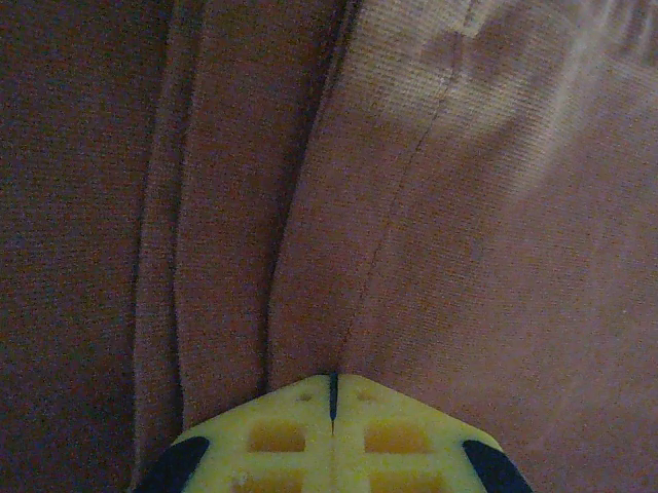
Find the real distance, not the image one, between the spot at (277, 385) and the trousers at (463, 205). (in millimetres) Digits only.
55
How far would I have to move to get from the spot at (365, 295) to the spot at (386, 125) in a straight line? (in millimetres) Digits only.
35
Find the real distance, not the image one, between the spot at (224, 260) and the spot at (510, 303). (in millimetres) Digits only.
67
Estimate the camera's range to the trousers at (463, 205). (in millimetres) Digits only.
86
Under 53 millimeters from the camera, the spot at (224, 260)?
No
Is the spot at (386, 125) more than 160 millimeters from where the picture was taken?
No
